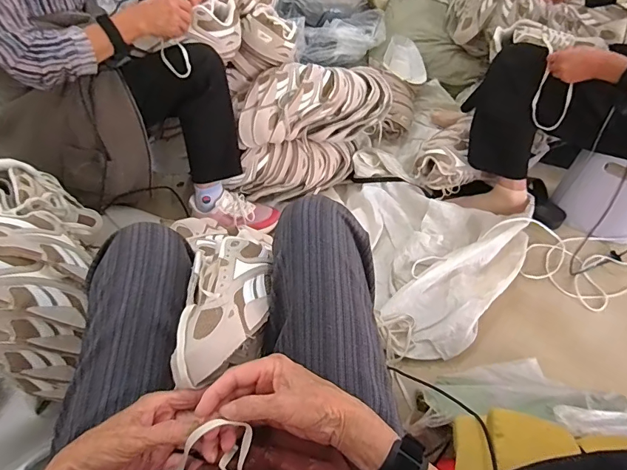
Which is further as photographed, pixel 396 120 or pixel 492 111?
pixel 396 120

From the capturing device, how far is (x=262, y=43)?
98.3cm

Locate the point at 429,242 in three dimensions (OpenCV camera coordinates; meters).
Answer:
(0.272, 0.019, 0.981)

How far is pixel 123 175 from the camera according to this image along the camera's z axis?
96.5 centimetres

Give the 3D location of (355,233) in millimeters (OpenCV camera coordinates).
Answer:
(55, -2, 551)

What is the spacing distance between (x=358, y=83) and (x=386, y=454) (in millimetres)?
858

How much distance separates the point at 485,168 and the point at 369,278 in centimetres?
64.5

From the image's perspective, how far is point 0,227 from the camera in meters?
0.600

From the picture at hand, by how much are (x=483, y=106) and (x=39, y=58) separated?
91.6cm

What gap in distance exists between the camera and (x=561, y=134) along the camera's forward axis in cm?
108.2

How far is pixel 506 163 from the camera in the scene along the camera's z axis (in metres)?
1.030

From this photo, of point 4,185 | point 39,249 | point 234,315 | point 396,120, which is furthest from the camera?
point 396,120

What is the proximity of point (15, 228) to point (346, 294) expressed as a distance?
0.487 meters

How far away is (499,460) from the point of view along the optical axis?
0.514 m

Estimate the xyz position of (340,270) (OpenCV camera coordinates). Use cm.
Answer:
(3.2, 4.2, 49.7)

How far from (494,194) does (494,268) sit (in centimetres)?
22.4

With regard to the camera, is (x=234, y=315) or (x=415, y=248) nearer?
(x=234, y=315)

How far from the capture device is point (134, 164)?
38.20 inches

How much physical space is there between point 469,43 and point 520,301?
2.808ft

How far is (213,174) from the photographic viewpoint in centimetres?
100.9

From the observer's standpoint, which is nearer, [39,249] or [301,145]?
[39,249]

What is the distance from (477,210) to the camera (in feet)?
3.476

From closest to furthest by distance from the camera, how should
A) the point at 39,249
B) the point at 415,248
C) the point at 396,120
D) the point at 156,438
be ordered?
1. the point at 156,438
2. the point at 39,249
3. the point at 415,248
4. the point at 396,120
